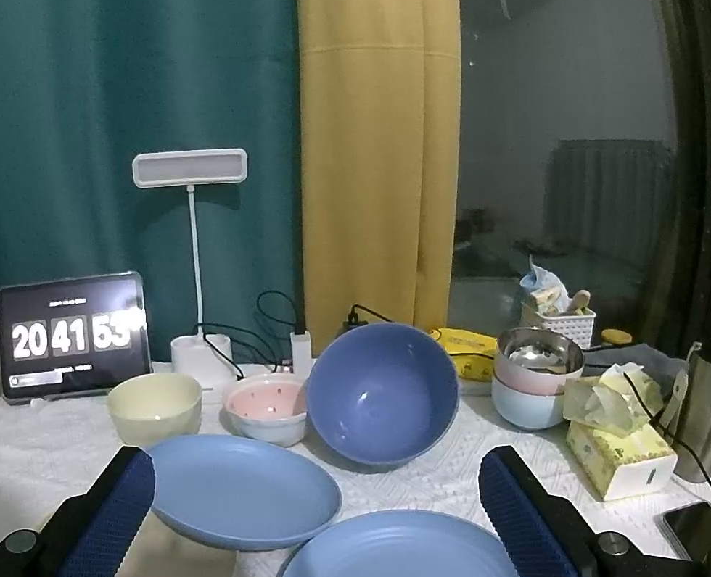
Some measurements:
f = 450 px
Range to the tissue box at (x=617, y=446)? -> Somewhere near 39.4 cm.
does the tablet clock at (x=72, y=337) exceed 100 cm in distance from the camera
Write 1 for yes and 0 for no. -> 0
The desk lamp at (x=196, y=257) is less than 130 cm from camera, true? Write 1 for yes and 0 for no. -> 1
